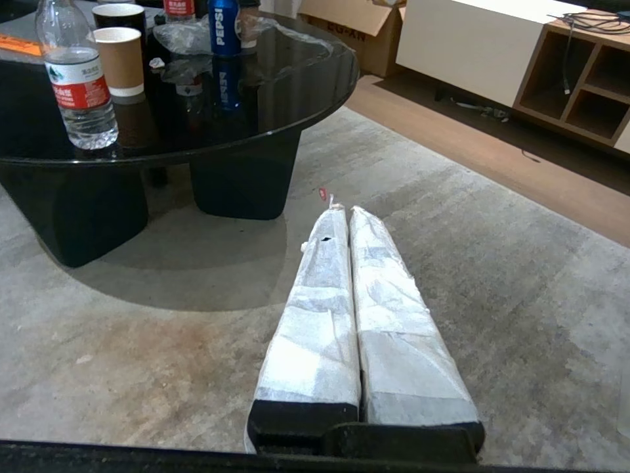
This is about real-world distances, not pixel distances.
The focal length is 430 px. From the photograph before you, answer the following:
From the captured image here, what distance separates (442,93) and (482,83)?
257 mm

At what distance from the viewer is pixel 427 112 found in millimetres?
1820

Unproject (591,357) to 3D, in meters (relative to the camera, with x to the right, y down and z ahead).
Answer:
(0.590, 0.259, 0.909)

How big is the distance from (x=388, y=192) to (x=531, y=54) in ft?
2.496

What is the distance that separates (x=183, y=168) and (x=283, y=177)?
1.349 ft

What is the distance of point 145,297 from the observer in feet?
3.062

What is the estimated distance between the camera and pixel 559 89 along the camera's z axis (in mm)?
1614

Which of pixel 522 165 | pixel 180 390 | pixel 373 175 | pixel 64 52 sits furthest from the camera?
pixel 522 165

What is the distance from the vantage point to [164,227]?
1.114 meters

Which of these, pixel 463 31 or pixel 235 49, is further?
pixel 463 31

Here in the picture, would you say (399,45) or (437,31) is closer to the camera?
(437,31)

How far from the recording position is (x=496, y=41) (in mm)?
1586

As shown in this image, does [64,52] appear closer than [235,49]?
Yes

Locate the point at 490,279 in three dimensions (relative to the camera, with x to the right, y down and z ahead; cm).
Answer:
(43.8, 10.9, 107.0)

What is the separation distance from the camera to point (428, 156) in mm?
1531

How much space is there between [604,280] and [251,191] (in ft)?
3.078

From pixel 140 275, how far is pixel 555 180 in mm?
1358

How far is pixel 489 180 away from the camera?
1436mm

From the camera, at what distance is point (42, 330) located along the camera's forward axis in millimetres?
844

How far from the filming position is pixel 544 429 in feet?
2.547

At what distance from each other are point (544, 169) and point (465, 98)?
570 mm

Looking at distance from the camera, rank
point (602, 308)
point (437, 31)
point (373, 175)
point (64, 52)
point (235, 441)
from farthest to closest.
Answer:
point (437, 31)
point (373, 175)
point (602, 308)
point (235, 441)
point (64, 52)

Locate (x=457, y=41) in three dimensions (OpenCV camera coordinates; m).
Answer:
(0.563, -0.771, 1.698)
